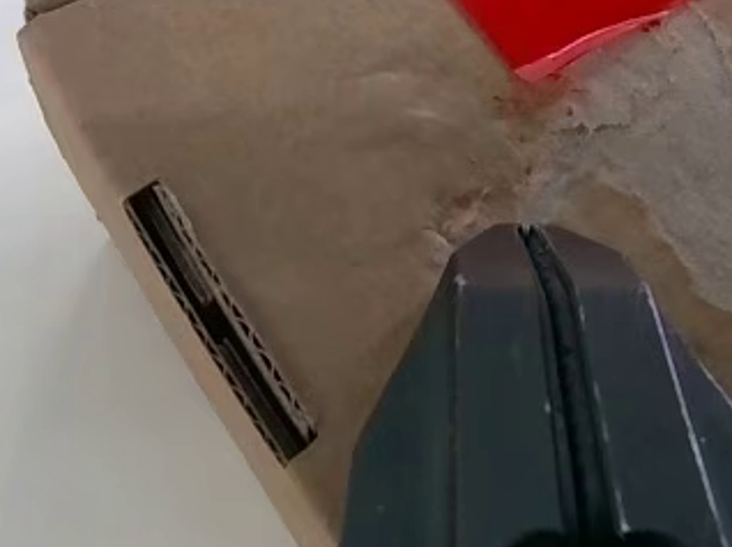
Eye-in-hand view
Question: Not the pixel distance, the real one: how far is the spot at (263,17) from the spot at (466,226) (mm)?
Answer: 38 mm

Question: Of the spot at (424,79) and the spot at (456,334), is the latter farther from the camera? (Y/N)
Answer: N

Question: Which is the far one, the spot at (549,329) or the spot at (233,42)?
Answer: the spot at (233,42)

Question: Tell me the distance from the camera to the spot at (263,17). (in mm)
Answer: 116 mm

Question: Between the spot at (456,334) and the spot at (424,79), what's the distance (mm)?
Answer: 53 mm

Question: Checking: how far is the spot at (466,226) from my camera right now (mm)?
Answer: 105 mm

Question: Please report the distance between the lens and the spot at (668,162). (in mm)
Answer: 109 mm

